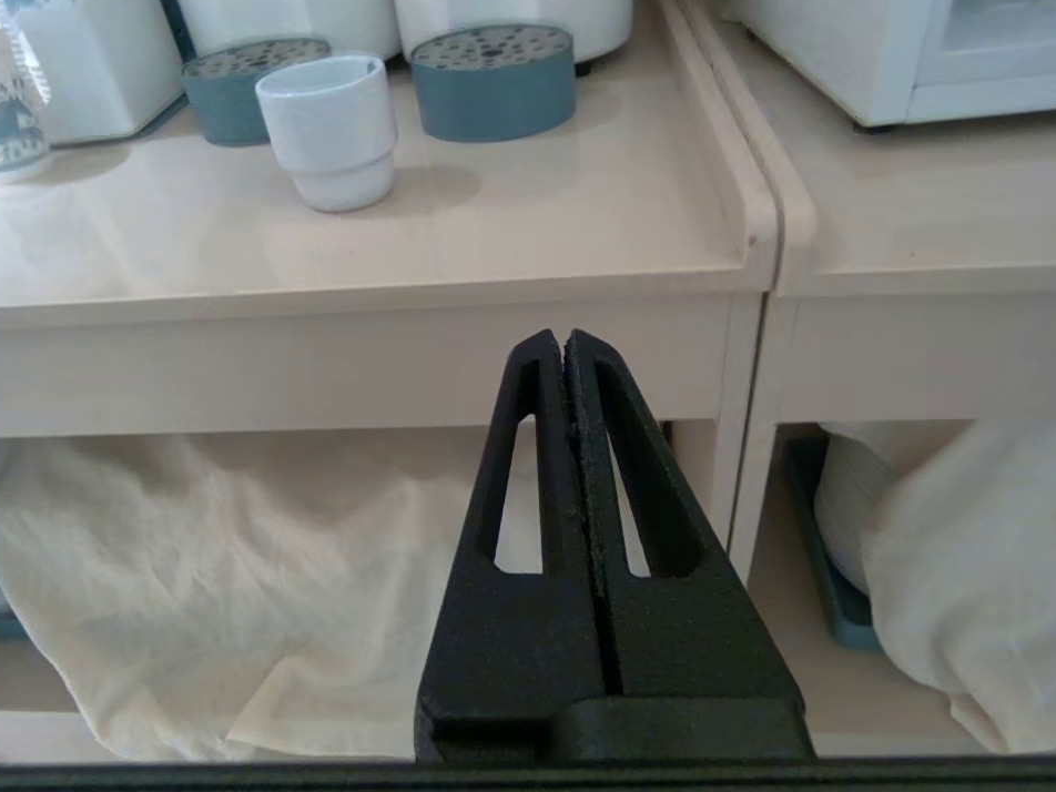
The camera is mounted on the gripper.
Q: To grasp the cup at [325, 97], what opening width is needed?
[A] 7.0 cm
[B] 0.8 cm
[C] 3.5 cm
[D] 1.7 cm
A: [A] 7.0 cm
